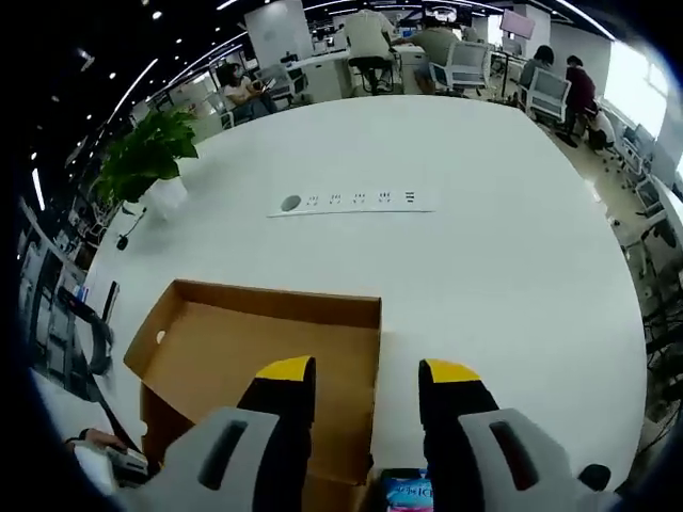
**Question:** Say the depth of the shoe box seen at (267, 340).
(a) 8.8 inches
(b) 13.4 inches
**Answer:** a

**Question:** How far off is the tabletop seen at (481, 257) from whoever took this picture?
(a) 16.2 inches
(b) 23.9 inches
(c) 11.0 inches
(d) 35.3 inches
**Answer:** c

**Question:** Find the distance between the strip seen at (352, 202) and the camera.
(a) 60.8 inches
(b) 14.6 inches
(c) 29.8 inches
(d) 124.1 inches
**Answer:** b

**Question:** distance from camera to the spot at pixel (505, 325)?
(a) 8.9 inches
(b) 4.7 inches
**Answer:** a

**Question:** How far is the spot at pixel (296, 185) from where the picture was taken?
(a) 16.7 inches
(b) 29.1 inches
**Answer:** a

**Question:** If I'm looking through this camera, how far away is the spot at pixel (244, 140)?
(a) 14.3 inches
(b) 46.1 inches
(c) 8.0 inches
(d) 25.7 inches
**Answer:** d

**Question:** In terms of distance from the camera, by what margin does the spot at pixel (414, 81) exceed the spot at pixel (458, 292)?
(a) 100.5 inches
(b) 68.1 inches
(c) 46.2 inches
(d) 148.4 inches
**Answer:** b

**Question:** the camera and the spot at pixel (437, 290) more than 26 inches apart?
(a) No
(b) Yes
**Answer:** a

